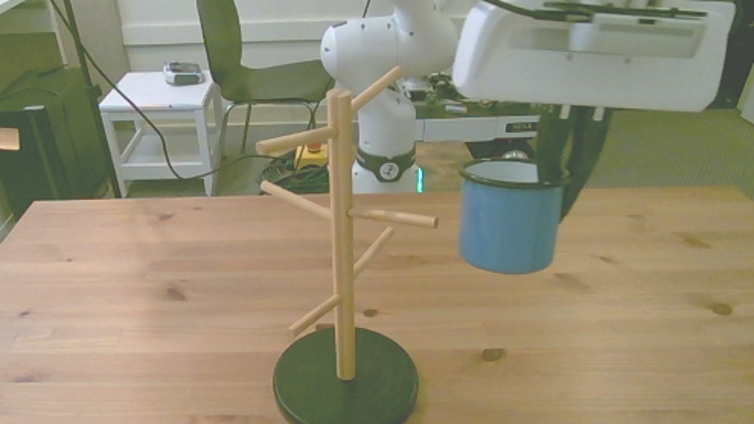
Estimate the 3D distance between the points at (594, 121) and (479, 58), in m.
0.11
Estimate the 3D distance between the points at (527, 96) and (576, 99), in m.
0.04
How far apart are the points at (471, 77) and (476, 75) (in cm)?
0.3
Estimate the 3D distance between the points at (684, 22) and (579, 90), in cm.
8.4
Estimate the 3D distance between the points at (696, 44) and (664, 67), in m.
0.03
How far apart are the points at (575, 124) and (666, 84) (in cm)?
6.9
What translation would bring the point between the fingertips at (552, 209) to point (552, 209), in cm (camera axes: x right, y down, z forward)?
-0.5, 0.1, -1.2
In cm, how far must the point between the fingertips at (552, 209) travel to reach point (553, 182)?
3.2
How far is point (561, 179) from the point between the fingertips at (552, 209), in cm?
3.3
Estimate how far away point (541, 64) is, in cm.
44.4
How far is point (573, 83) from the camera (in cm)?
45.0
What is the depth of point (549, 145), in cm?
47.6
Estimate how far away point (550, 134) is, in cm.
47.3
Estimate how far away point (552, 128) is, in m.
0.47
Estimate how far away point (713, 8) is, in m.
0.43
